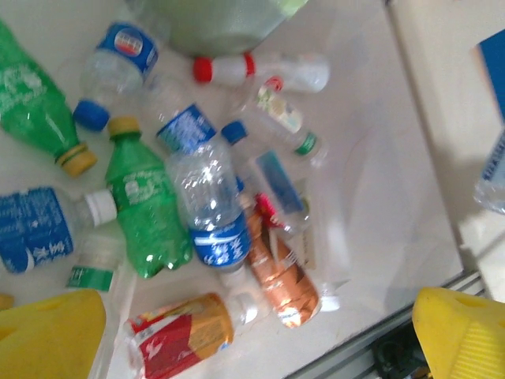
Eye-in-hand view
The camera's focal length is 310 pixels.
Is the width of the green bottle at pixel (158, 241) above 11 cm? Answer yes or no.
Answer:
No
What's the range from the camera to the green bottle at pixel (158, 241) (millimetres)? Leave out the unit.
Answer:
289
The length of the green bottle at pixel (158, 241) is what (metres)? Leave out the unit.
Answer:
0.15
